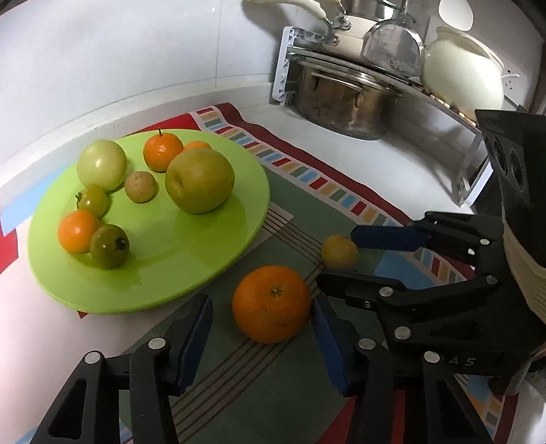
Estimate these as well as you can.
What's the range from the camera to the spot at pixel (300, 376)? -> 10.6 centimetres
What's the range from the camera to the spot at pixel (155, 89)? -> 24.8 centimetres
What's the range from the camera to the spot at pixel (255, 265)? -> 15.4 centimetres
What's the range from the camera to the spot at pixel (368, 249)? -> 18.2 centimetres
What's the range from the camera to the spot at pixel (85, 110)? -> 18.3 centimetres
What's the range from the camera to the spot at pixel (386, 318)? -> 8.8 centimetres
